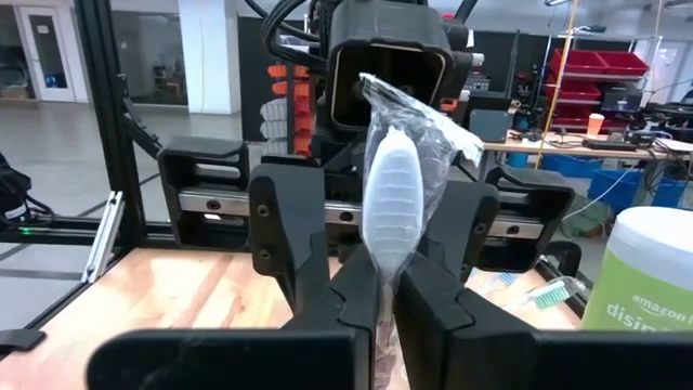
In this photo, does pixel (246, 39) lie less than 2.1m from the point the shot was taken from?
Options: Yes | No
No
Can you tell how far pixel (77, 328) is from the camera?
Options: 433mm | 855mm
433mm
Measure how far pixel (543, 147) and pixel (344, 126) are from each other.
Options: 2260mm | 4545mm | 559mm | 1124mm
2260mm
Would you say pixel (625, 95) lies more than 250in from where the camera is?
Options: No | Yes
No
